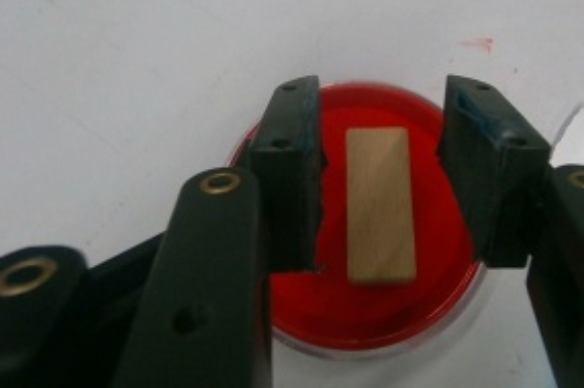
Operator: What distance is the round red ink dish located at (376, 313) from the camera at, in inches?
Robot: about 4.5 in
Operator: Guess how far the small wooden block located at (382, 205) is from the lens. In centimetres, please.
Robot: about 9.9 cm
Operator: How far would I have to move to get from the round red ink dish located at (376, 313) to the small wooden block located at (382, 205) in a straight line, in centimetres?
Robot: about 3.4 cm
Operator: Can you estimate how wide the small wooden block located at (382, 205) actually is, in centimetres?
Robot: about 1.4 cm
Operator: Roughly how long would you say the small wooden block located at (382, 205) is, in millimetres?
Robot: about 36 mm
